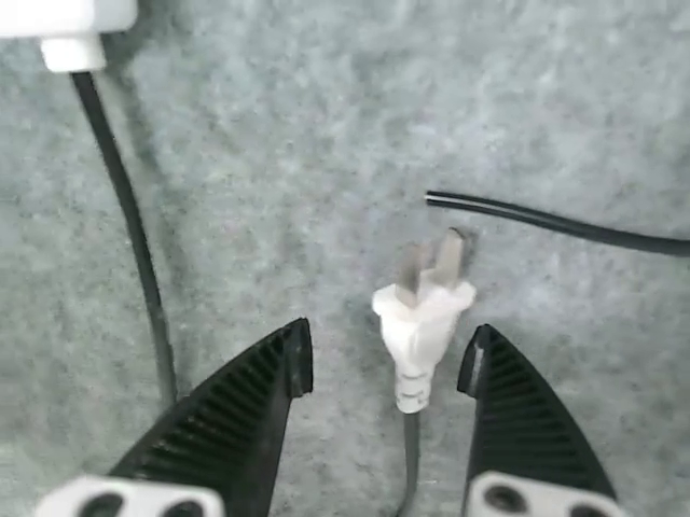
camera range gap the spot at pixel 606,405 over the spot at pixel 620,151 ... 3.2 cm
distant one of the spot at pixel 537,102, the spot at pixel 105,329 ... The spot at pixel 105,329
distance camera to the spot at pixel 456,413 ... 14.8 cm
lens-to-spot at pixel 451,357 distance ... 13.9 cm
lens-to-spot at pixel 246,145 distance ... 11.9 cm
